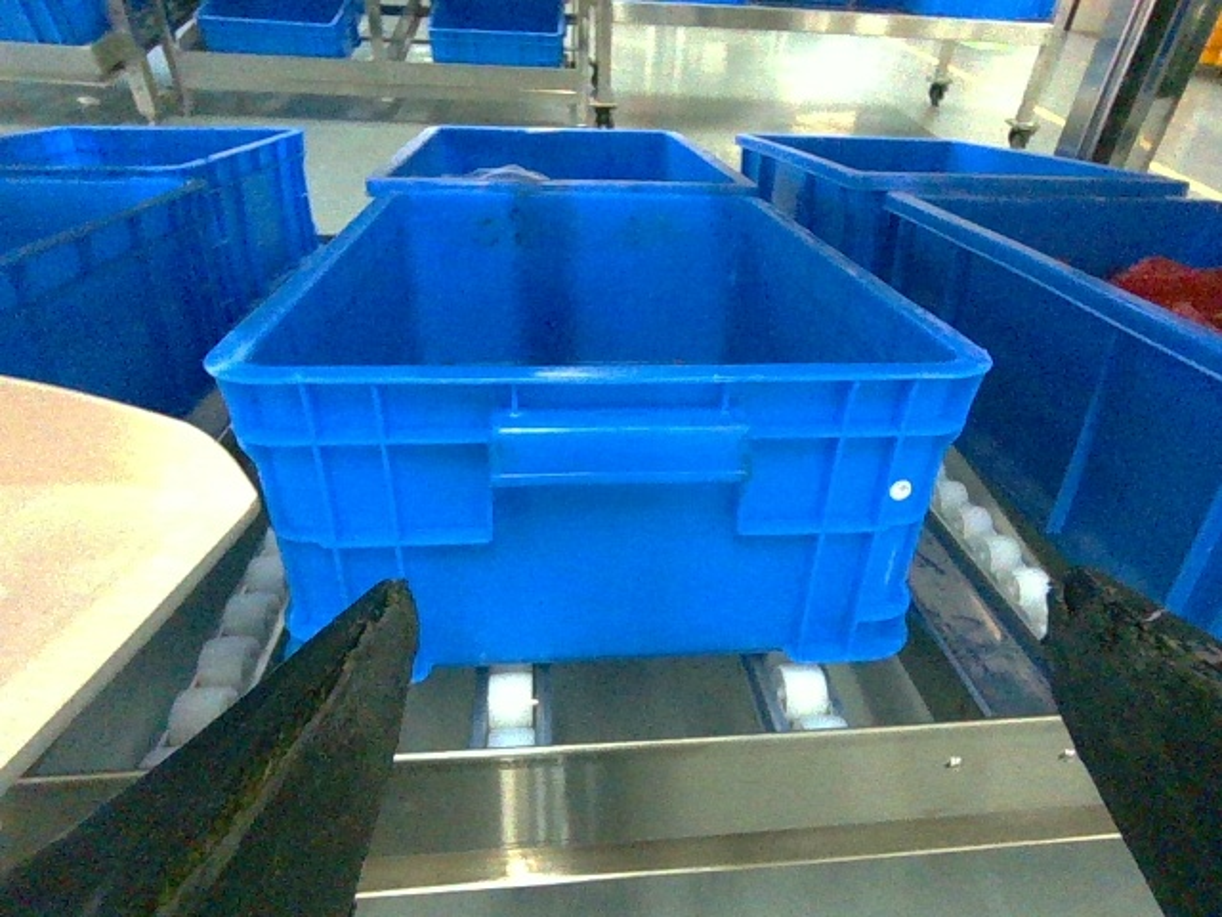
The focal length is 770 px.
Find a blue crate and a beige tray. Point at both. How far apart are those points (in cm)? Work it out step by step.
Blue crate: at (631, 425), depth ≈ 30.0 cm
Beige tray: at (125, 505), depth ≈ 30.0 cm
Offset in the image plane ≈ 20.2 cm
Depth offset = 30.0 - 30.0 = 0.0 cm
Total distance = √(offset in the image plane² + depth offset²) = √(20.2² + 0.0²) = 20.2 cm
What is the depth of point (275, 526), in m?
0.325
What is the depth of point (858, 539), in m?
0.361
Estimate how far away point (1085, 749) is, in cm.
9.2
